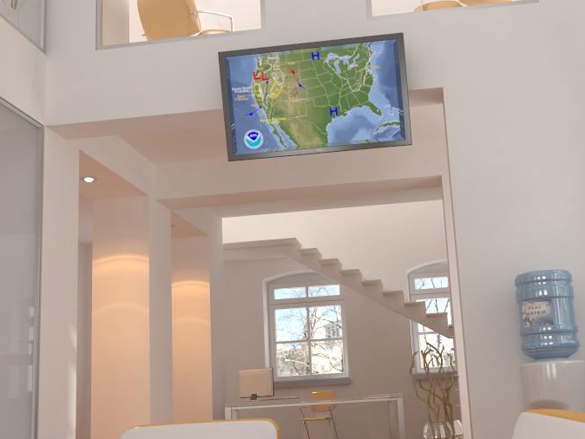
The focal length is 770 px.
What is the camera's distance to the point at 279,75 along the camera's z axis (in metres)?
5.78

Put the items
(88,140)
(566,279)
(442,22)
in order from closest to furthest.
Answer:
(566,279) < (442,22) < (88,140)

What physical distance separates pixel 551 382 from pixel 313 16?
3277mm

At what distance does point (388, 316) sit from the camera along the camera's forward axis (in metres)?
11.8

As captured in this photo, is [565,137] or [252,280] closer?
[565,137]

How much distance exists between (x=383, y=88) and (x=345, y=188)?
2.90 meters

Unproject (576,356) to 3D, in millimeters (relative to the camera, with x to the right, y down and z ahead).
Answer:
(1955, 941, 5161)

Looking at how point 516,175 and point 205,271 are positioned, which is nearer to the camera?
point 516,175

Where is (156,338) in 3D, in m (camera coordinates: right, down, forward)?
(-1.44, 1.28, 8.30)

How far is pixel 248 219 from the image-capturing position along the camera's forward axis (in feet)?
41.2

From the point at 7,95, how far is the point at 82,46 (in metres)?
0.87

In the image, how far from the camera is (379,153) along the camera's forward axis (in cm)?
827

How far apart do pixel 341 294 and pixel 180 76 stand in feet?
22.3

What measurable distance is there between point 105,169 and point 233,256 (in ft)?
14.8

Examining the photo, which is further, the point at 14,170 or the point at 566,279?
the point at 14,170

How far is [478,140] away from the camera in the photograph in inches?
221

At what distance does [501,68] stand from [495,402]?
96.3 inches

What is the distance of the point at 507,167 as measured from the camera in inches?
218

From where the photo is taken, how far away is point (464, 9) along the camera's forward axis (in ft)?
19.2

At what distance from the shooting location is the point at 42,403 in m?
5.85

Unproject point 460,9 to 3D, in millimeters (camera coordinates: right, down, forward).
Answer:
(1288, -1607, 5868)

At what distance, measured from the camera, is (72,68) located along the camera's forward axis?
6.36 metres

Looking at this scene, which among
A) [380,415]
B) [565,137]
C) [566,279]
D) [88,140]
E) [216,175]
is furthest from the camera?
[380,415]
